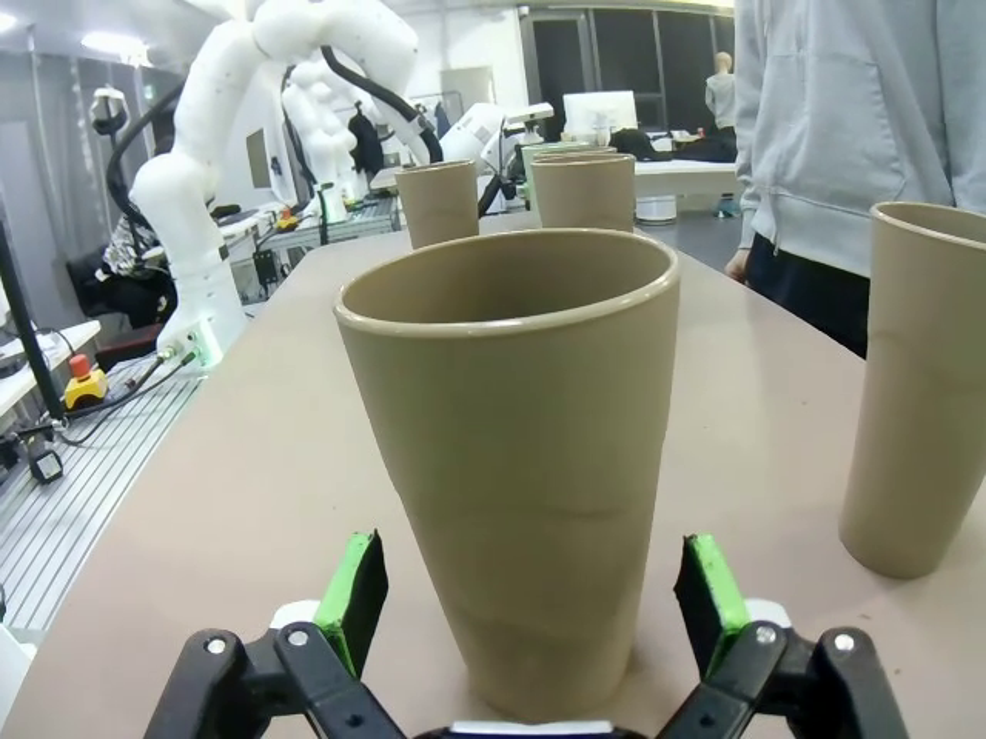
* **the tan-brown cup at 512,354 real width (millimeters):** 72
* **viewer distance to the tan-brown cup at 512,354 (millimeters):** 107
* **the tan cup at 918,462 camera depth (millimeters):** 182
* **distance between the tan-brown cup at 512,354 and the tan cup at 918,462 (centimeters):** 19.1
